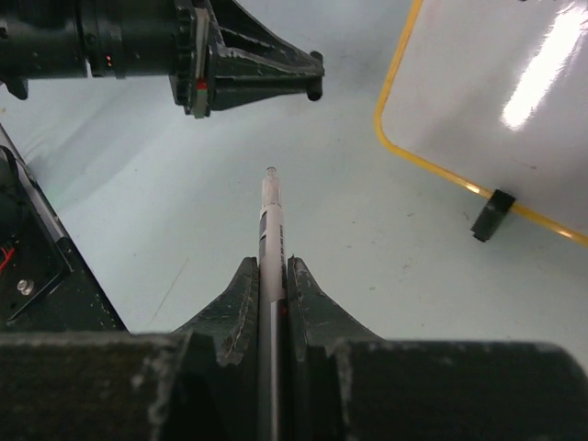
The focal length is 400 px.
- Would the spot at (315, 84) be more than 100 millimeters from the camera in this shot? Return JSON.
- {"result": true}
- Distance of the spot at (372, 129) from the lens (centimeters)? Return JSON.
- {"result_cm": 34}
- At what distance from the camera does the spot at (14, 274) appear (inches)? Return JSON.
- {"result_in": 14}
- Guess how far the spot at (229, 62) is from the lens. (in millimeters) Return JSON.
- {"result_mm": 248}
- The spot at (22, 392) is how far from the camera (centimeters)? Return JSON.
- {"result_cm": 3}
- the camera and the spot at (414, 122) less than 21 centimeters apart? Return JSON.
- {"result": false}
